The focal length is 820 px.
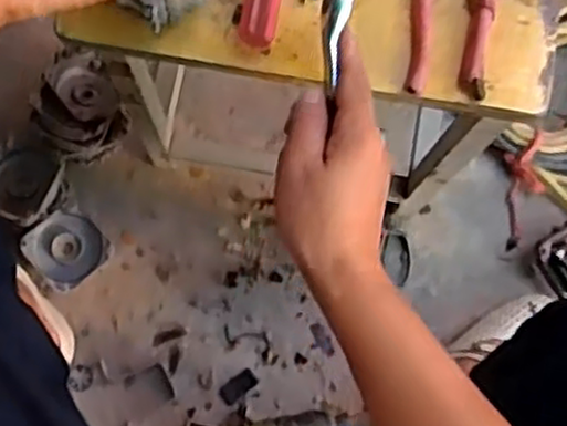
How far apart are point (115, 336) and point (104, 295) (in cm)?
4.8

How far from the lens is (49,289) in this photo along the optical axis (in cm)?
93.4

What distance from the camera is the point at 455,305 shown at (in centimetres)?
96.8

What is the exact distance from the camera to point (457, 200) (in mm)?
980

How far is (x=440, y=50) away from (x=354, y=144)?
12.6cm

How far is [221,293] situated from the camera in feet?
3.113

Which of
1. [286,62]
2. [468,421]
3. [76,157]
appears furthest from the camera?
[76,157]

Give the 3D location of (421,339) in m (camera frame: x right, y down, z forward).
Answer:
(0.072, 0.066, 0.435)

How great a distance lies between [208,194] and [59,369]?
1.366 ft

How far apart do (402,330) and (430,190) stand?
40.1 centimetres

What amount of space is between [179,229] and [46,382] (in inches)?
16.58

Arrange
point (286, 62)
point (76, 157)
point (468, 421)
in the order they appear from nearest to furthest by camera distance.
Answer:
point (468, 421) < point (286, 62) < point (76, 157)

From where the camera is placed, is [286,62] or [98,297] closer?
[286,62]

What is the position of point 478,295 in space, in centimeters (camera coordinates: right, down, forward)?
(22.6, 9.6, 97.1)

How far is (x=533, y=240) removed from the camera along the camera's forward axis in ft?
3.212

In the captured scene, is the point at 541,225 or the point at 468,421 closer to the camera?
the point at 468,421

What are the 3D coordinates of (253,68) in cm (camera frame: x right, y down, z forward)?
(-2.0, -9.7, 54.5)

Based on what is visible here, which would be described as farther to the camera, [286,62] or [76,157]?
[76,157]

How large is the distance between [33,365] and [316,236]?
0.737 ft

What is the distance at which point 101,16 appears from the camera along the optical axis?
0.539m

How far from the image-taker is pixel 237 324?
94.2cm

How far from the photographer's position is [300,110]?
48.6 cm

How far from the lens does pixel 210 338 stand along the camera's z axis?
3.077 ft
